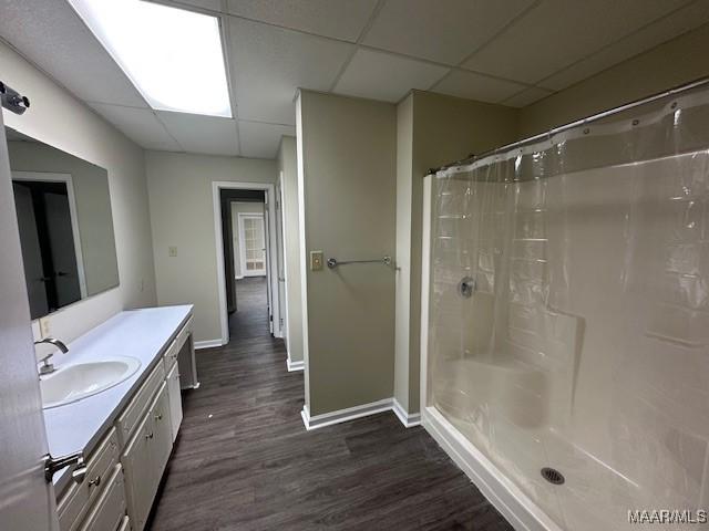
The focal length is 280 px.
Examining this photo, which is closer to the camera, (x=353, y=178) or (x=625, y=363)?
(x=625, y=363)

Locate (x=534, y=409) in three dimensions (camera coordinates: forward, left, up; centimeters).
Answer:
(173, -110, -89)

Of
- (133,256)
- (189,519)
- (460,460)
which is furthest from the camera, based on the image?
(133,256)

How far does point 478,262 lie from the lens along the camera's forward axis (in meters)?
1.75

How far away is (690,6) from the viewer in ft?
3.76

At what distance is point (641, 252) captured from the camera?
4.40 feet

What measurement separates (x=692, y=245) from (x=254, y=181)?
11.5ft

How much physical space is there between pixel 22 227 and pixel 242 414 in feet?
5.74

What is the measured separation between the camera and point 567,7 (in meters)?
1.15

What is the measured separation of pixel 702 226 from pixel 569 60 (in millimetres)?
1072

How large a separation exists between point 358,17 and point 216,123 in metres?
1.59

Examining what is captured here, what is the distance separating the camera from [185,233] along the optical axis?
321 cm

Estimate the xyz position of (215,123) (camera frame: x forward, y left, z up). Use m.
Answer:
(2.29, 1.13, 1.16)

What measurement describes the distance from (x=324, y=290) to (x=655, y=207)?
1.77 meters

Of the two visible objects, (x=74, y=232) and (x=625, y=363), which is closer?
(x=625, y=363)

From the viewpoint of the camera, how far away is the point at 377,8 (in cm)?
115

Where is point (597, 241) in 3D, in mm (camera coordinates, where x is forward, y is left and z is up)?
(1548, -1332, 131)

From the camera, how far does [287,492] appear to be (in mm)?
1546

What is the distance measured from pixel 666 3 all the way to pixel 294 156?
237cm

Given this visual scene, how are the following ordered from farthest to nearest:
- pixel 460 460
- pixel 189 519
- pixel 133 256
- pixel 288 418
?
1. pixel 133 256
2. pixel 288 418
3. pixel 460 460
4. pixel 189 519

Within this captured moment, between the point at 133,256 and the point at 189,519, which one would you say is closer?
the point at 189,519

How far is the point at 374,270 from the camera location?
207 centimetres

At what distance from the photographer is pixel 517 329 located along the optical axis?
1729mm
